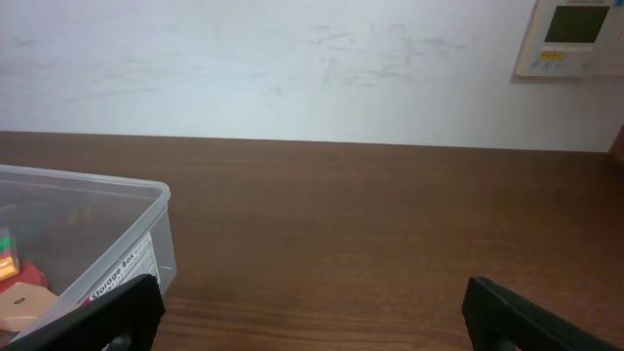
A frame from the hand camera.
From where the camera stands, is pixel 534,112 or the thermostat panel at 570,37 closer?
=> The thermostat panel at 570,37.
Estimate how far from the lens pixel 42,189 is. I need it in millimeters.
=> Roughly 305 mm.
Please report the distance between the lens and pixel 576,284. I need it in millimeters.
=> Roughly 323 mm.
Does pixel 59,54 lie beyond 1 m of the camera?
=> No.
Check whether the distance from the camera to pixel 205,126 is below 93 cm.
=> Yes.
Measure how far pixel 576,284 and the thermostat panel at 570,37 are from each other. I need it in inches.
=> Roughly 16.2 in.
